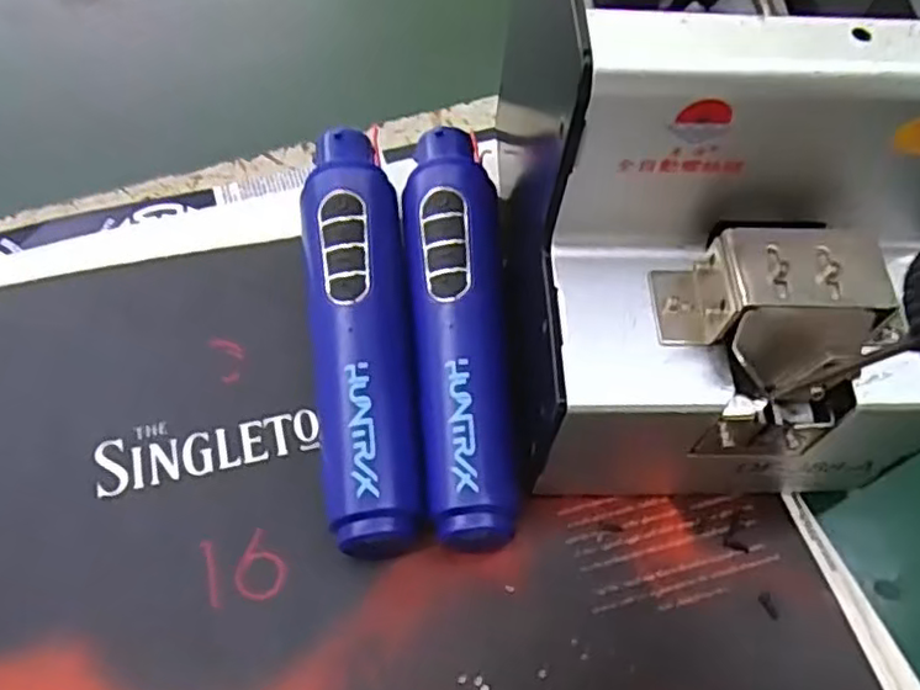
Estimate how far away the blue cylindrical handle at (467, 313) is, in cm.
29.6
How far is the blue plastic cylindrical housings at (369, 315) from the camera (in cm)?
29.3
